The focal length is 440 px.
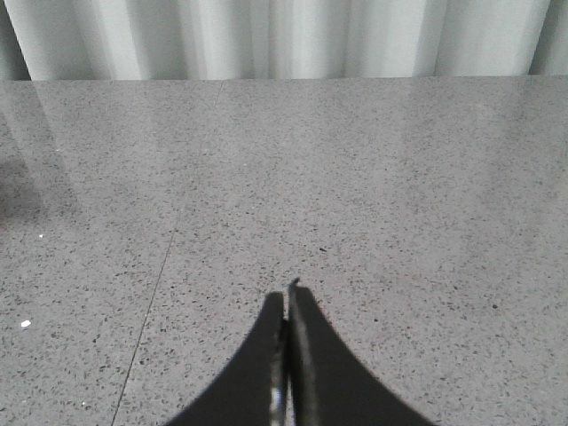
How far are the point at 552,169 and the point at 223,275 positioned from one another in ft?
1.115

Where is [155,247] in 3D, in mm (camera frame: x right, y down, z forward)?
(-101, 36, 352)

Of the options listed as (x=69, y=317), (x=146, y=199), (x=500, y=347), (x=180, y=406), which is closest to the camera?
(x=180, y=406)

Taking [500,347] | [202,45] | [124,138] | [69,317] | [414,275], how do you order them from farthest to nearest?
[202,45] → [124,138] → [414,275] → [69,317] → [500,347]

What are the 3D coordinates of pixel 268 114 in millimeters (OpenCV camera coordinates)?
(-16, -110, 541)

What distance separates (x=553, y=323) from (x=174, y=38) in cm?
57.1

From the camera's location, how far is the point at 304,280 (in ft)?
1.056

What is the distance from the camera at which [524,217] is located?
14.81 inches

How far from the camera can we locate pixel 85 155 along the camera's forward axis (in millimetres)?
467

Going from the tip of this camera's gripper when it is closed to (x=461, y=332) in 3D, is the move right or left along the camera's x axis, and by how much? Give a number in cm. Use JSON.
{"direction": "right", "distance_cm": 11.4}

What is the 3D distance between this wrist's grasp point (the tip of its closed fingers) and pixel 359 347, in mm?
177

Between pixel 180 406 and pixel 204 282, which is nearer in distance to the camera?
pixel 180 406

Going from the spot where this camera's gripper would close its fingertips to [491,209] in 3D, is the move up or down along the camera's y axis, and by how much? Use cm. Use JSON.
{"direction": "up", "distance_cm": 2.6}

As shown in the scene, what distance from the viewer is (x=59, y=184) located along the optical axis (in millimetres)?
425

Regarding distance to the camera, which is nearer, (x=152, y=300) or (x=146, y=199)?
(x=152, y=300)

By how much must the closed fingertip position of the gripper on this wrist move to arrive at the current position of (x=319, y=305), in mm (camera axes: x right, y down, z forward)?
(24, 39, 187)

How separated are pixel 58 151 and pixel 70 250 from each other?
0.172 m

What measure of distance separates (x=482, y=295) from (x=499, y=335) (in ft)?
0.111

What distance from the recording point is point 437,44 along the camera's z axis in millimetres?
631

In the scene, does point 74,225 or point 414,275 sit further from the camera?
point 74,225

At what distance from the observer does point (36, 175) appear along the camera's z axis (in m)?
0.437

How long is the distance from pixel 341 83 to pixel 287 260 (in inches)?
13.94

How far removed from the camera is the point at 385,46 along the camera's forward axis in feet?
2.019

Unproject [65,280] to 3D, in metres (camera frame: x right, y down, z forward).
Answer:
(-0.159, 0.058, 0.325)

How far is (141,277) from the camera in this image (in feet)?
1.071

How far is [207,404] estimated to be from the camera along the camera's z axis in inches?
2.63

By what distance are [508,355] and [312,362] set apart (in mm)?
244
